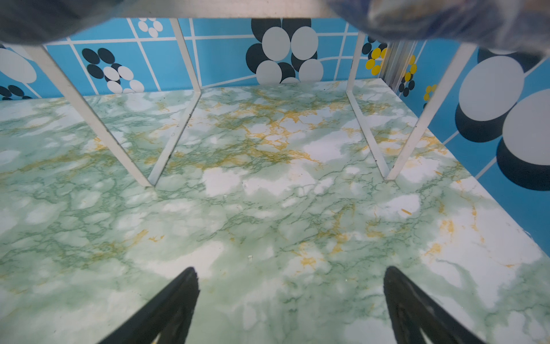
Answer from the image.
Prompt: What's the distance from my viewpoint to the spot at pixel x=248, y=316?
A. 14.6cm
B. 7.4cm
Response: A

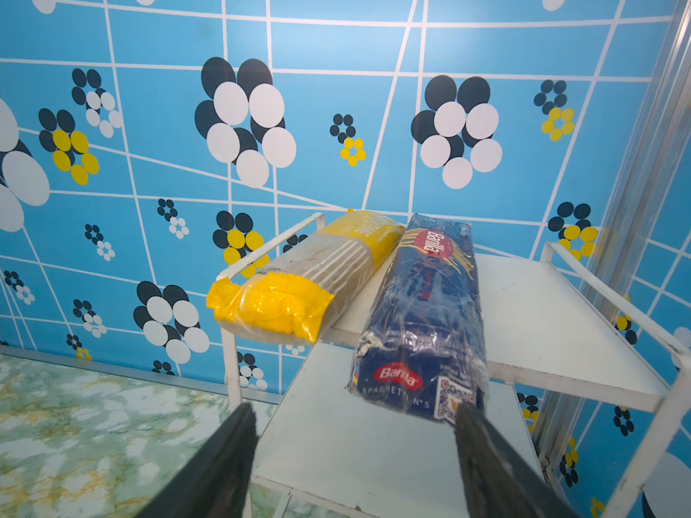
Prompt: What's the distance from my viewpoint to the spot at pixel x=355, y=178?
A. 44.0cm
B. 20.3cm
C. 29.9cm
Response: A

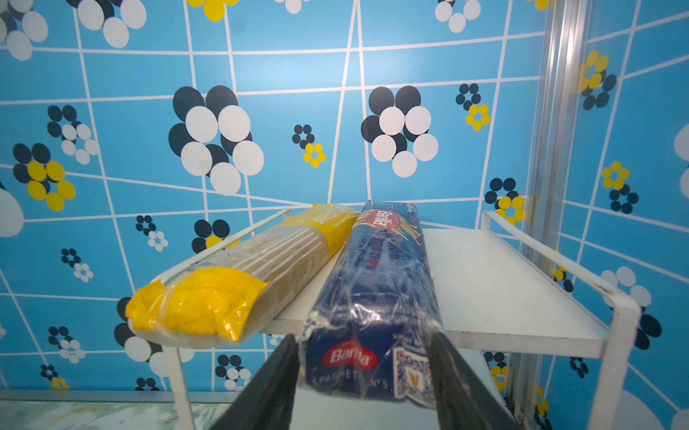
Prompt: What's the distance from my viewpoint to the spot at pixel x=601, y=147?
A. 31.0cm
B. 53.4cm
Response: A

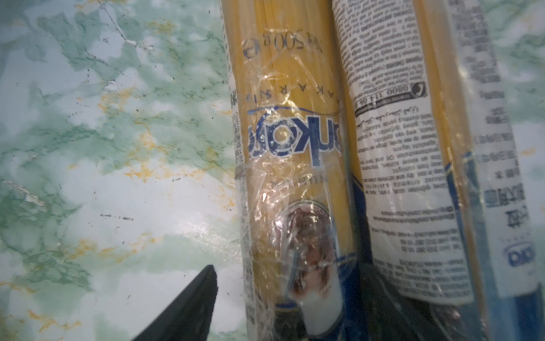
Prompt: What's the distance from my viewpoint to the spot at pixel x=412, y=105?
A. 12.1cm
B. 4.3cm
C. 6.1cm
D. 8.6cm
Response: D

